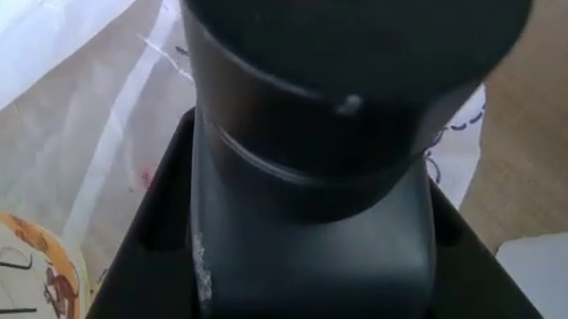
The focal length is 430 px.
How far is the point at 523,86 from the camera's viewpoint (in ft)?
0.749

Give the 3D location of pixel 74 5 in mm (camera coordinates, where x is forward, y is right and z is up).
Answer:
(179, -93, 68)

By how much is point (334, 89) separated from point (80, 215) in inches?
6.71

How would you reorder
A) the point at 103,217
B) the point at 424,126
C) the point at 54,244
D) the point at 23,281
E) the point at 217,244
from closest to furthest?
the point at 424,126 < the point at 217,244 < the point at 23,281 < the point at 54,244 < the point at 103,217

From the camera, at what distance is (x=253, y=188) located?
0.065 meters

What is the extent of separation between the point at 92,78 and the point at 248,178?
161 millimetres

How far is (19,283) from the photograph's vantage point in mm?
110

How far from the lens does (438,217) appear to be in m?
0.097

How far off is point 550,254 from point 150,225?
14.1 cm

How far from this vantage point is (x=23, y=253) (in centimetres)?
11.6

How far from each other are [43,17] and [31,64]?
0.069 feet

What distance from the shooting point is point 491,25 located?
0.047 metres

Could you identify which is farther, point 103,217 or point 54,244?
point 103,217

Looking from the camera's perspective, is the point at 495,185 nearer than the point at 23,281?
No

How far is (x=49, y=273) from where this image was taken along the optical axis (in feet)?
0.429

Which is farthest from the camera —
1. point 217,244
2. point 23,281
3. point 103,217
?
point 103,217

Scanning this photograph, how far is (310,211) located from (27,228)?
104 millimetres

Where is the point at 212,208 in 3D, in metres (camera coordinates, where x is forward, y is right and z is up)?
(0.071, -0.012, -0.008)

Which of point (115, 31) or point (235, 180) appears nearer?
point (235, 180)

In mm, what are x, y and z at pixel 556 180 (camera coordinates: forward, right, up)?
(209, 123, -9)

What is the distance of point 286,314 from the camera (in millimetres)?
70

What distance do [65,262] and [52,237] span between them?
0.40 inches

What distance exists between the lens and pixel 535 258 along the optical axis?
0.535 feet
